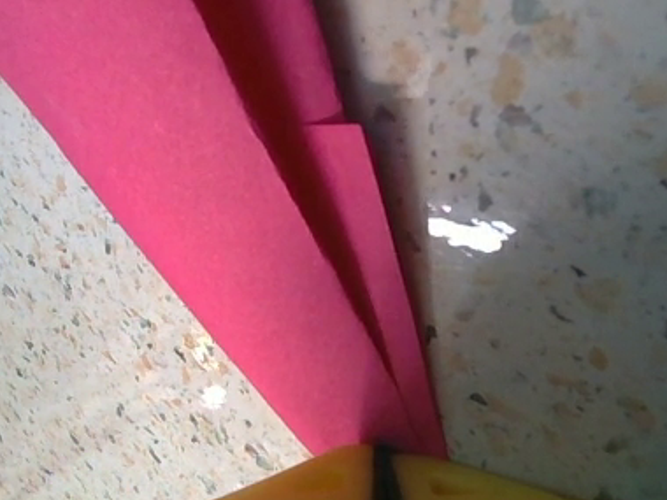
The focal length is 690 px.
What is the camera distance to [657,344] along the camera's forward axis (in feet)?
0.20

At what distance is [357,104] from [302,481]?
0.140 feet

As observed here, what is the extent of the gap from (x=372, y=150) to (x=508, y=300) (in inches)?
0.84

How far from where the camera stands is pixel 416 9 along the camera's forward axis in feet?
0.21

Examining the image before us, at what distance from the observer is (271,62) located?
0.238ft

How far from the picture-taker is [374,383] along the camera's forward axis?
0.09m

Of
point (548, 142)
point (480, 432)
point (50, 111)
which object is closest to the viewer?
point (548, 142)

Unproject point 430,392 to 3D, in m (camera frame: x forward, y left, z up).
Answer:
(0.082, -0.012, -0.017)

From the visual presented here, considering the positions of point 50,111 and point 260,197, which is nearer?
point 260,197

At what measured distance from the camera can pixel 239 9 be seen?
0.235ft

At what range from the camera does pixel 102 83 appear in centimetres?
9.4

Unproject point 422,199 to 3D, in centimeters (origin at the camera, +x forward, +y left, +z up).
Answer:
(7.1, -0.9, 0.5)

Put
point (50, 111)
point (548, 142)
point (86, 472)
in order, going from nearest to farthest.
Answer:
point (548, 142) < point (50, 111) < point (86, 472)

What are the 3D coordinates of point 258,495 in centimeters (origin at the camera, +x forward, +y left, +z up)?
(7.6, 0.8, -2.7)

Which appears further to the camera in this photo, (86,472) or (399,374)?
(86,472)

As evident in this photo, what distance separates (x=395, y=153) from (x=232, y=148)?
0.02 meters

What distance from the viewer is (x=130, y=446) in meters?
0.15

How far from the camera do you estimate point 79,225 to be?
0.12 m

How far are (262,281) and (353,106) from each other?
0.03 meters

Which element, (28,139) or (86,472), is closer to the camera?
(28,139)

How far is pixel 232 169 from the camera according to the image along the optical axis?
0.270 ft

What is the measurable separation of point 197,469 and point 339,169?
8.2 centimetres
